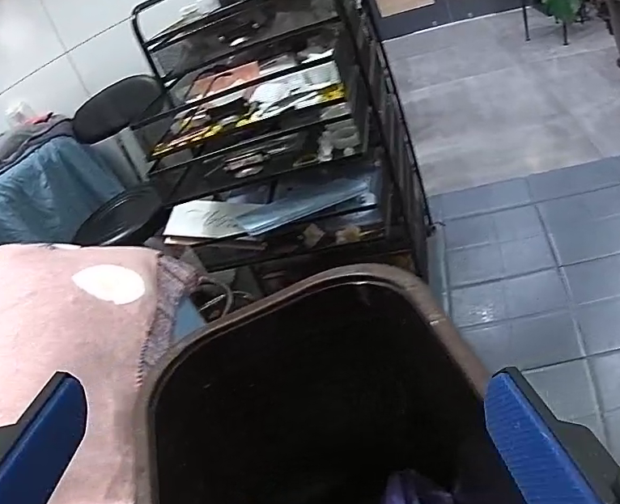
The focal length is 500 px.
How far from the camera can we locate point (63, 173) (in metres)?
1.20

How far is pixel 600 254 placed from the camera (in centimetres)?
112.8

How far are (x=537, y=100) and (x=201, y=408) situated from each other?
2.29 metres

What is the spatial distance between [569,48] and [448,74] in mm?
809

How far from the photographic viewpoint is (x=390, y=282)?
0.34 metres

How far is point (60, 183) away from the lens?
1180mm

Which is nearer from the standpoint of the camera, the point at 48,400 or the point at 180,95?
the point at 48,400

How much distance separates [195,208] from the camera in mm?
835

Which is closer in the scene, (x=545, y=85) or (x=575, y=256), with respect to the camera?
(x=575, y=256)

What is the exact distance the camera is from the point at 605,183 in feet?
4.41

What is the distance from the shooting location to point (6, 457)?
0.07 m

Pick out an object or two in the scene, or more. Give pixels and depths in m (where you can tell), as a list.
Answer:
- pink dotted blanket [17,345]: 0.319 m
- black wire trolley [276,120]
- brown trash bin [147,442]: 0.285 m

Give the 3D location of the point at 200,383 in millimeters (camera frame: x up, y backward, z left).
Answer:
(-98, -358, 81)

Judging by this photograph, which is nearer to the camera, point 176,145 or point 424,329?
point 424,329

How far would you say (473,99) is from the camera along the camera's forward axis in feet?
7.80

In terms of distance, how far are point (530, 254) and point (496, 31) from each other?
269.5 cm

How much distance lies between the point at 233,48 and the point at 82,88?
2.837ft

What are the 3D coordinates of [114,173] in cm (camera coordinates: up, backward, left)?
(23.2, -139.0, 58.0)
